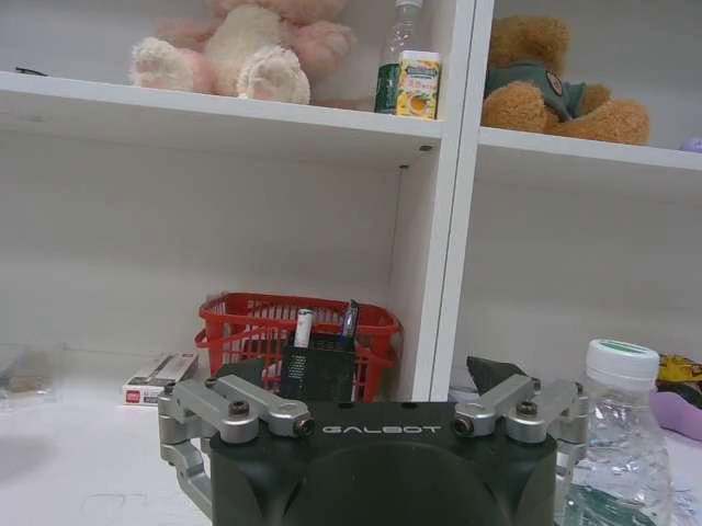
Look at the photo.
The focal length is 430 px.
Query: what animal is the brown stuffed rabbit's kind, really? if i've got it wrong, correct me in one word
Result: bear
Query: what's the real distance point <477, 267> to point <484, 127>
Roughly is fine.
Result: approx. 30 centimeters
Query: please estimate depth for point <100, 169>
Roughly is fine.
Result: approx. 65 centimeters
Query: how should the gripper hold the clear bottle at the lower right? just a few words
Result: gently around the sides, keeping it upright
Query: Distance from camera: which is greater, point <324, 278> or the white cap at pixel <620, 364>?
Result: point <324, 278>
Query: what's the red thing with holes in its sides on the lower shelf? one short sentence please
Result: it's a plastic basket.
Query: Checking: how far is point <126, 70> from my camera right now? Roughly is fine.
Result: approx. 64 centimeters
